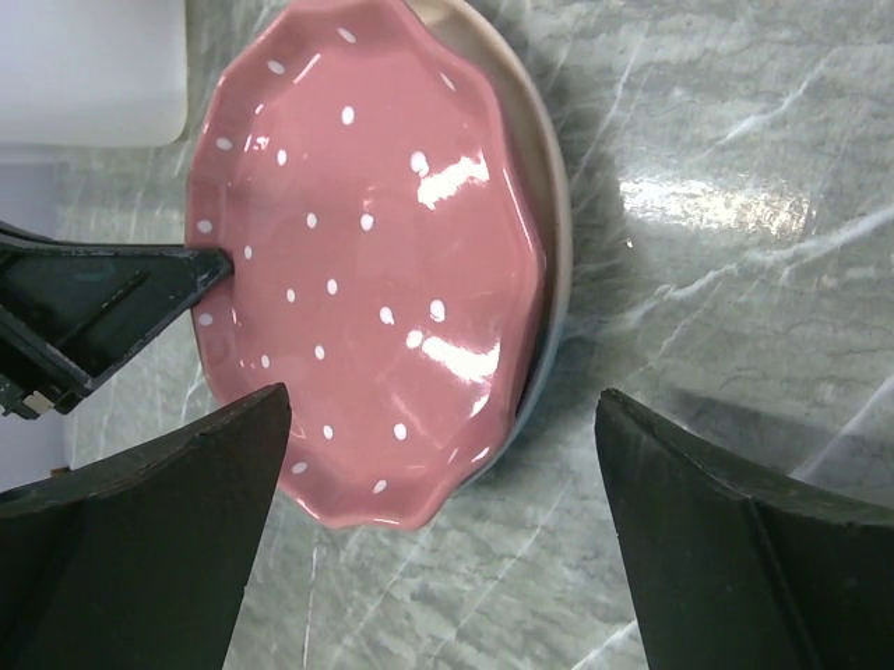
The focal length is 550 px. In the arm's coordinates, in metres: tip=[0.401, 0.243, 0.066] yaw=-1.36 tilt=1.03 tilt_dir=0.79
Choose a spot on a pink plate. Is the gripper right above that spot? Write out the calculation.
Pink plate: at (355, 184)
Spot straight below the gripper: (544, 378)
Offset right in the image ≈ -0.068 m
Offset up in the image ≈ 0.070 m
Image right, in the arm's axes = (cos(yaw), sin(yaw)) = (cos(-1.36), sin(-1.36)) = (0.209, -0.978)
Image up, in the arm's axes = (-sin(yaw), cos(yaw)) = (0.978, 0.209)
Move = offset right * image right + offset up * image up = -0.068 * (0.209, -0.978) + 0.070 * (0.978, 0.209) = (0.054, 0.081) m
Target = tip + move = (0.401, 0.243) + (0.054, 0.081) = (0.455, 0.324) m
Length of the move = sqrt(0.054^2 + 0.081^2) = 0.097 m
Lined up (within 0.02 m)? 0.097 >= 0.02, so no
